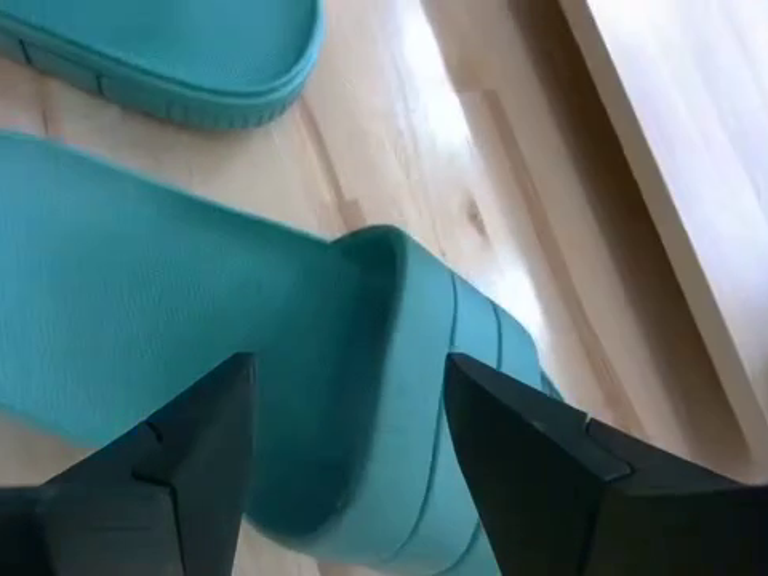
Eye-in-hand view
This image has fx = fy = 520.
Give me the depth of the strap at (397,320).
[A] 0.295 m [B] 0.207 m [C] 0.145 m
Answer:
C
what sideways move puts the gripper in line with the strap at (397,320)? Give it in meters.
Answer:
Right: 0.013 m
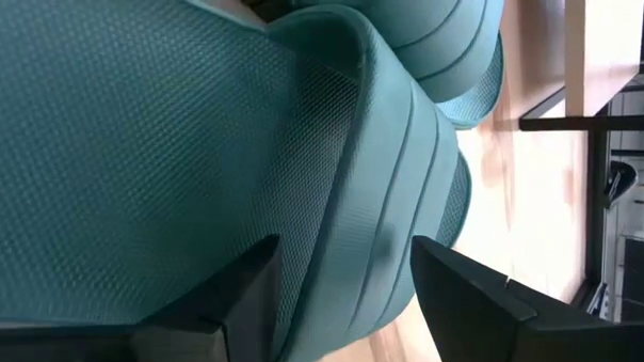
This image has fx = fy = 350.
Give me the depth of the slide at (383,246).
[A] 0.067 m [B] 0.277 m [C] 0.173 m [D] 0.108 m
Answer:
D
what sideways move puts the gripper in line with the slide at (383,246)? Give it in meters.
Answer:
Right: 0.008 m
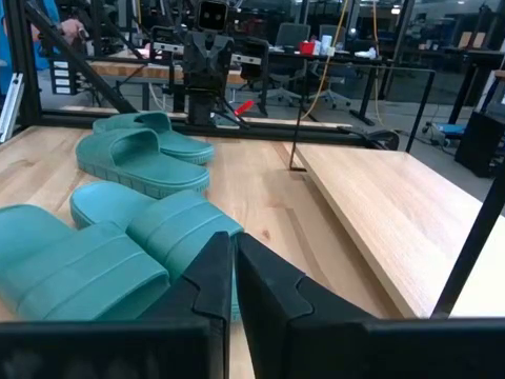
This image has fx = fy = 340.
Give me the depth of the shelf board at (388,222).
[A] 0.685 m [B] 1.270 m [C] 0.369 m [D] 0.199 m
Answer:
C
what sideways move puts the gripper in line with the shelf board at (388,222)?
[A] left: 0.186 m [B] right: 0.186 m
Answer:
B
